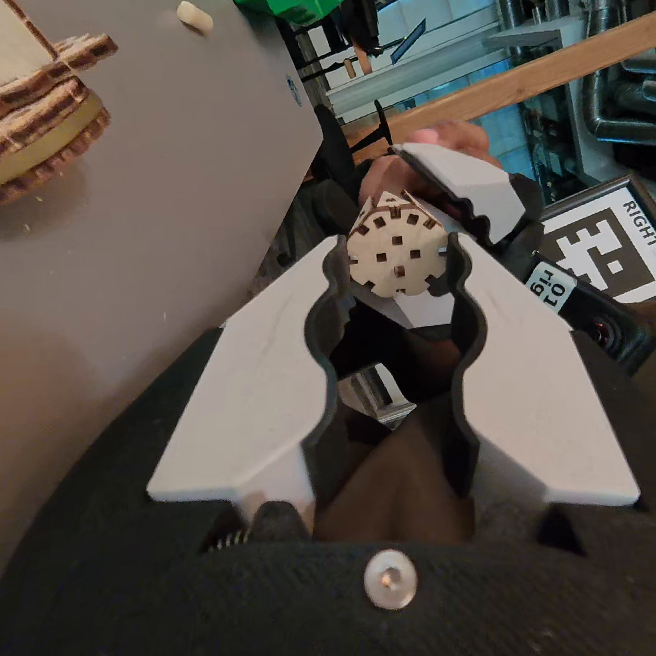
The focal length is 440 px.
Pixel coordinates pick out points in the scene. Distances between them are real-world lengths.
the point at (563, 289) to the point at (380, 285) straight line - 155 mm
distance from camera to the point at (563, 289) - 240 mm
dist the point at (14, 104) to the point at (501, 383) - 102 mm
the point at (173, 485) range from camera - 71 mm
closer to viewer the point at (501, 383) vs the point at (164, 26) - the point at (501, 383)
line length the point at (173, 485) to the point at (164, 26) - 229 mm
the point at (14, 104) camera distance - 87 mm
